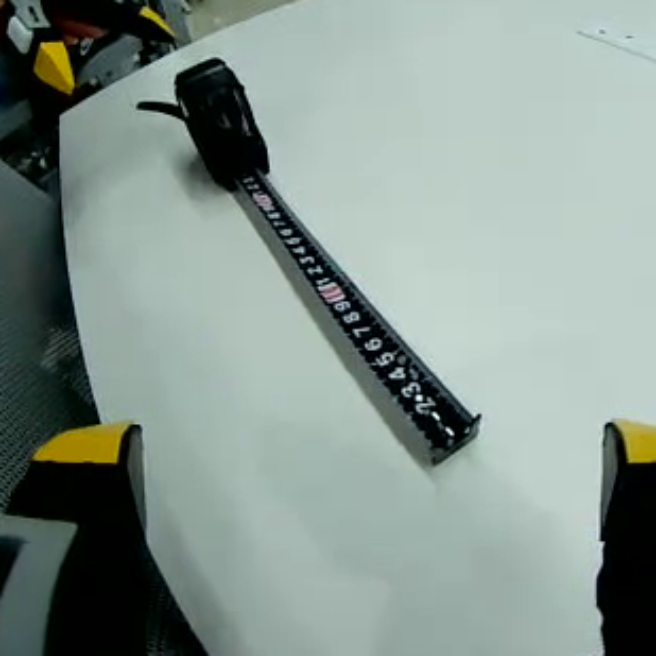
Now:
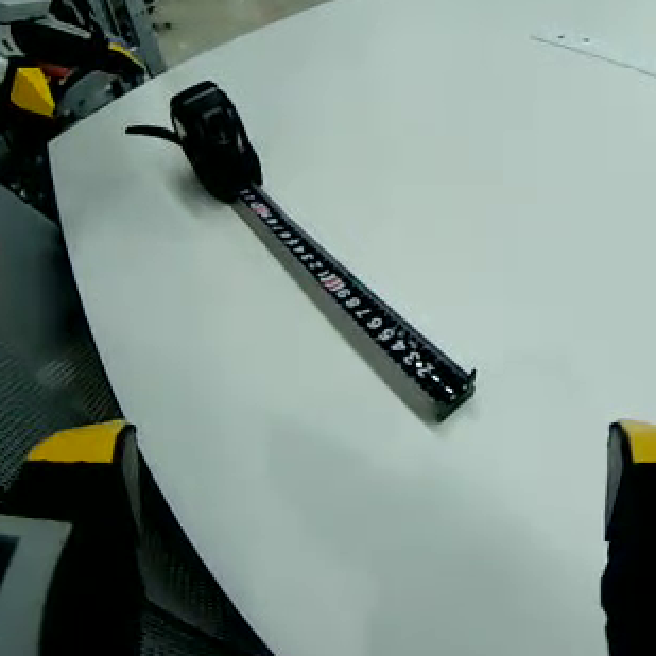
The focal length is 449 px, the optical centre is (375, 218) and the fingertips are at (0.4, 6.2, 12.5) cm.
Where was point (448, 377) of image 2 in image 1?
[449, 417]
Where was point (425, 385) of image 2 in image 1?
[422, 424]
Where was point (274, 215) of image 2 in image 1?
[277, 208]
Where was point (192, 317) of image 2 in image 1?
[179, 315]
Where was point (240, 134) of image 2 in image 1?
[247, 118]
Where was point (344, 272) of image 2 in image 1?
[346, 282]
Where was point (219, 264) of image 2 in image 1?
[217, 255]
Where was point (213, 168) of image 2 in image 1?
[214, 153]
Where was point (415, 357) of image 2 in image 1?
[414, 389]
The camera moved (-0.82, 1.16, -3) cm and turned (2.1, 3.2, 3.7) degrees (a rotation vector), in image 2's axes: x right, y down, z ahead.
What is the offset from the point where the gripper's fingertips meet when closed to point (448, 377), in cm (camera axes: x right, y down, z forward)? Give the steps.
Match in image 1: (449, 417)
Lens distortion: too large to triangulate
Depth by eye ≈ 20.0 cm
Right of the camera ≈ 3.4 cm
Down from the camera ≈ 7.5 cm
From the fingertips = (right, down, depth) - fingertips = (3.4, 7.5, 20.0) - (0.4, 6.2, 12.5) = (3.0, 1.3, 7.5) cm
If I closed now, would that point be between the fingertips? no
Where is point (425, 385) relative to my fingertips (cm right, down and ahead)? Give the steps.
Match in image 1: (422, 424)
Lens distortion: too large to triangulate
Depth by eye ≈ 19.9 cm
Right of the camera ≈ 2.3 cm
Down from the camera ≈ 7.8 cm
From the fingertips = (right, down, depth) - fingertips = (2.3, 7.8, 19.9) - (0.4, 6.2, 12.5) = (1.9, 1.6, 7.4) cm
If I closed now, would that point be between the fingertips? no
